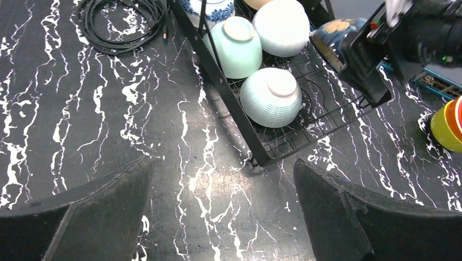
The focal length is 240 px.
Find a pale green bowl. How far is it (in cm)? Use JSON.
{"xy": [236, 39], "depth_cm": 38.2}
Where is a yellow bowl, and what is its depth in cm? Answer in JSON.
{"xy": [442, 131], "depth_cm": 46.3}
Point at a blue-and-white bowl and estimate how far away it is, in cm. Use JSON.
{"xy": [220, 10], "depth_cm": 44.0}
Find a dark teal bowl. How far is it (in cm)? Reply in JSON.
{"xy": [328, 35], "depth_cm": 33.2}
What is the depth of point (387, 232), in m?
0.064
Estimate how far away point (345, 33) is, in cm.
32.1
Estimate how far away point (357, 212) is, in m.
0.078
